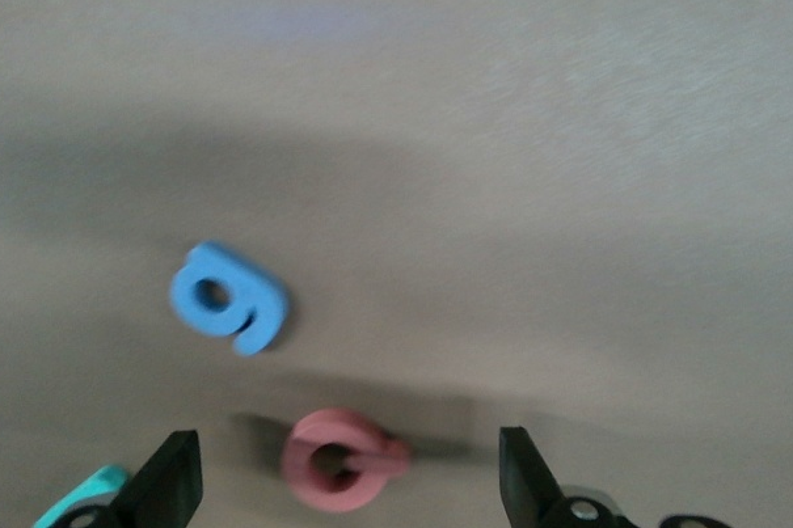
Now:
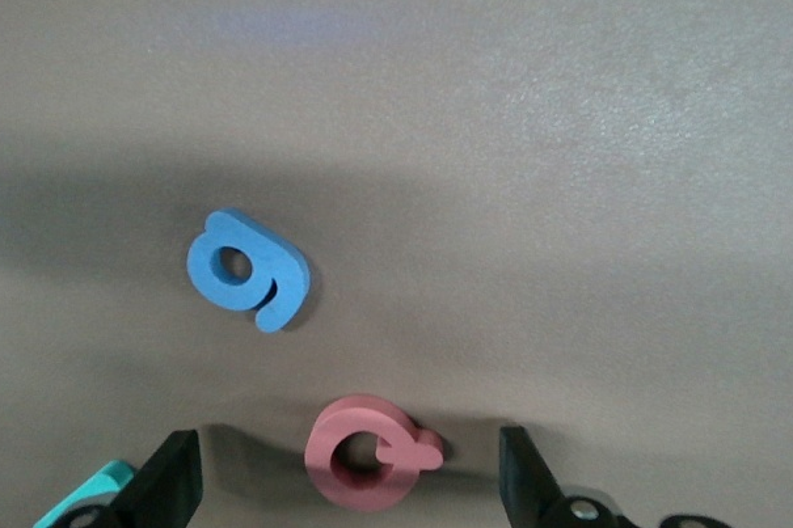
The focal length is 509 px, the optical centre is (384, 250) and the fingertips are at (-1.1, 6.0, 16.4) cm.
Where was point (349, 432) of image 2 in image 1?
[323, 443]
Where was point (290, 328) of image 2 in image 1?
[266, 350]
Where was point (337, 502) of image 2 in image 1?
[312, 506]
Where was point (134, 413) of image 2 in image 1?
[125, 422]
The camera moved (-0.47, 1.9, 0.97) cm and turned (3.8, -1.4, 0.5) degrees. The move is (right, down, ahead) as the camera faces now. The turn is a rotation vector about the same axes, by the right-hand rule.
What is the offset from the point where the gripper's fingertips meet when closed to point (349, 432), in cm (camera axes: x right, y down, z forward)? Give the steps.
Same point in image 1: (323, 443)
Lens distortion: small
Without the rotation = (323, 443) rotated by (-3.8, 1.4, -0.5) degrees = (336, 483)
Shift in y = 483 - 432 = 51 px
Pixels from centre = 483 - 250 = 233 px
Depth = (focal length * move down - pixels from centre * move ahead) / shift = (509 * 1.9 - 233 * 0.97) / 51 = (967.1 - 226.01) / 51 = 741.09 / 51 = 14.5 cm
Right of the camera = (x - centre x) * depth / focal length = (349 - 384) * 14.5 / 509 = -1.0 cm
Down from the camera = (y - centre y) * depth / focal length = (432 - 250) * 14.5 / 509 = 5.2 cm
Offset = (right, down, depth) - fingertips = (-1.0, 5.2, 14.5) - (-1.1, 6.0, 16.4) = (0.1, -0.8, -1.9) cm
Between the fingers? yes
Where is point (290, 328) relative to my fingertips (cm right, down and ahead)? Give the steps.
Same point in image 1: (266, 350)
Lens distortion: small
Without the rotation = (266, 350) rotated by (-3.8, 1.4, -0.5) degrees = (278, 386)
Shift in y = 386 - 328 = 58 px
Pixels from centre = 386 - 250 = 136 px
Depth = (focal length * move down - pixels from centre * move ahead) / shift = (509 * 1.9 - 136 * 0.97) / 58 = (967.1 - 131.92) / 58 = 835.18 / 58 = 14.4 cm
Right of the camera = (x - centre x) * depth / focal length = (290 - 384) * 14.4 / 509 = -2.7 cm
Down from the camera = (y - centre y) * depth / focal length = (328 - 250) * 14.4 / 509 = 2.2 cm
Offset = (right, down, depth) - fingertips = (-2.7, 2.2, 14.4) - (-1.1, 6.0, 16.4) = (-1.6, -3.8, -2.0) cm
Between the fingers? no
